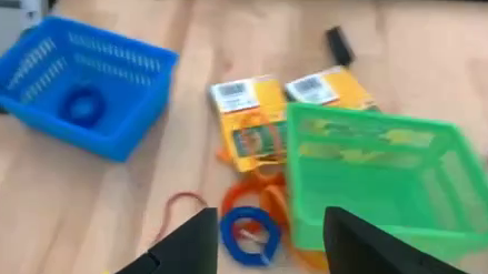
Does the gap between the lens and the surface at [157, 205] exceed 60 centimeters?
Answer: no
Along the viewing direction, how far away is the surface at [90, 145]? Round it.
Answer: 0.31 meters
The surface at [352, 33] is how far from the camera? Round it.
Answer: 0.46 meters
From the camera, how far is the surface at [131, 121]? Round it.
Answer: 0.30 meters
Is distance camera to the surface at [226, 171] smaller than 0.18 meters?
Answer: no
